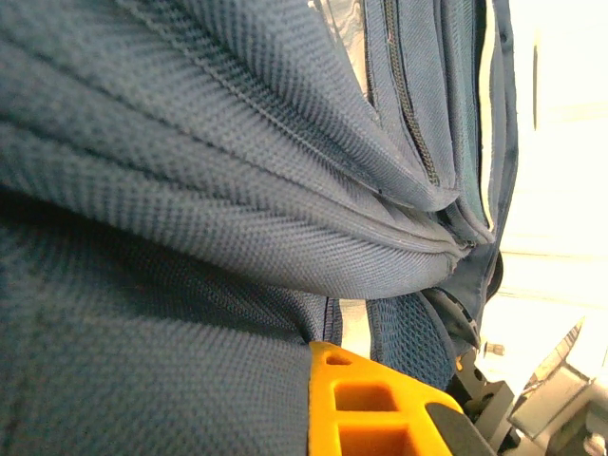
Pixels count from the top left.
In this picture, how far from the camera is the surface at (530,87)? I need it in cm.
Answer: 48.8 centimeters
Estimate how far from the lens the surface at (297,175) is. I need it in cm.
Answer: 6.8 centimeters
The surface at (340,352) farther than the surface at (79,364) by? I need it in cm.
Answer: 4.5 centimeters
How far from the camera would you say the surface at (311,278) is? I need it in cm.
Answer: 8.0 centimeters
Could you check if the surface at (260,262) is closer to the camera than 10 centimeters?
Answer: Yes
